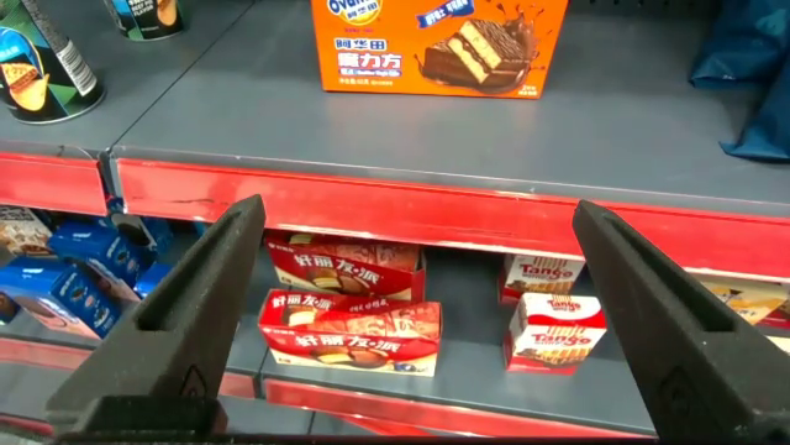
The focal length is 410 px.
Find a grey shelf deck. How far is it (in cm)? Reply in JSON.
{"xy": [612, 141], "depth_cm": 27.7}
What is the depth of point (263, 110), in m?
0.317
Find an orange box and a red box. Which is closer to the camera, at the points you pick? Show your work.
Orange box: at (415, 47), depth ≈ 29.7 cm
Red box: at (327, 331), depth ≈ 52.4 cm
Depths: 29.7 < 52.4
Closer: orange box
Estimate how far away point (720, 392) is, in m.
0.068
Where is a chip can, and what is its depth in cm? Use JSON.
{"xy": [149, 20], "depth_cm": 40.9}
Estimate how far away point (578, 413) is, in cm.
54.4
